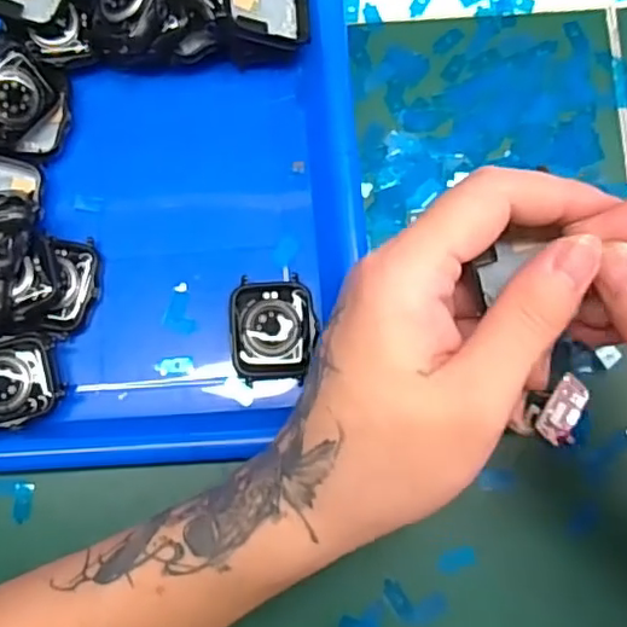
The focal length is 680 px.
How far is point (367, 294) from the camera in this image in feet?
0.66

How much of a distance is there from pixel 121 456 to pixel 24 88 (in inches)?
6.94

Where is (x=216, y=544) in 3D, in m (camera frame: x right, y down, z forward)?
(-0.032, 0.073, 0.212)

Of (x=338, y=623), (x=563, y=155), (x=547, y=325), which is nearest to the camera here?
(x=547, y=325)

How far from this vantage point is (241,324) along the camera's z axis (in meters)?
0.30

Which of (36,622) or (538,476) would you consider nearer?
(36,622)

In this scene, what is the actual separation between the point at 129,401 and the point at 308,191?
0.13 meters

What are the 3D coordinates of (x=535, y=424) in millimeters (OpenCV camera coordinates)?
(89, 46, 292)

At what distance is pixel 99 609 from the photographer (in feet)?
0.71

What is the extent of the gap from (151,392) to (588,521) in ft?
0.65

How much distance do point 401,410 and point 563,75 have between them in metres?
0.22

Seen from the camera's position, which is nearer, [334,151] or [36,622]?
[36,622]

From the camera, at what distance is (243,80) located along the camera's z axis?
0.33 metres

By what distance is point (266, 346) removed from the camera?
0.29 metres

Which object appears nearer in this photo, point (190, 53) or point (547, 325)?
point (547, 325)

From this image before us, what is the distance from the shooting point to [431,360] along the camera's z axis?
203 mm

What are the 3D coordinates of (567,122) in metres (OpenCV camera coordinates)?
(0.117, -0.090, 0.333)

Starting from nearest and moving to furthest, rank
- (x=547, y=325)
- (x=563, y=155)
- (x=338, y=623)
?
(x=547, y=325), (x=338, y=623), (x=563, y=155)

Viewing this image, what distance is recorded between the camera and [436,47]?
1.110ft

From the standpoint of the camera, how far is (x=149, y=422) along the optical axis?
0.981 ft

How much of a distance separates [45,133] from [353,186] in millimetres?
155

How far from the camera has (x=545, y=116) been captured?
1.092ft
